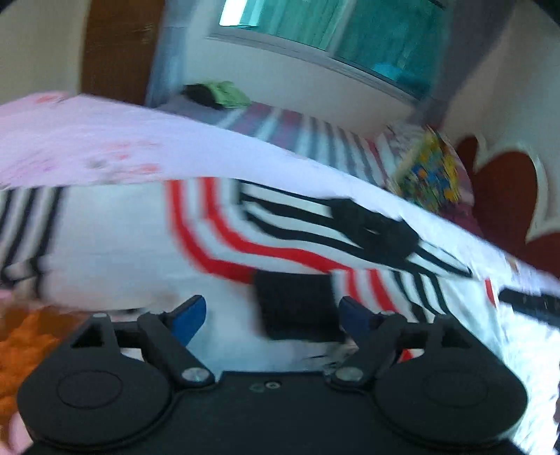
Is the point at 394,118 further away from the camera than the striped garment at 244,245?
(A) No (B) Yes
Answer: B
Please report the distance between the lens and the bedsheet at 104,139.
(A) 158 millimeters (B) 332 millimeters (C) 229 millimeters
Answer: B
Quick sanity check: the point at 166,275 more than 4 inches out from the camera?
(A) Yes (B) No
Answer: A
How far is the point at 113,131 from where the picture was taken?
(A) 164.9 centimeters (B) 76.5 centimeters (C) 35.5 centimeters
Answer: C
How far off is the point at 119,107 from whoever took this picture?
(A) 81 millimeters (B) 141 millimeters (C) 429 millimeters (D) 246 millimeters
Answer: C
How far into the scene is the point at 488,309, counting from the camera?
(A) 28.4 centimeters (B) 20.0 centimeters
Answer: A
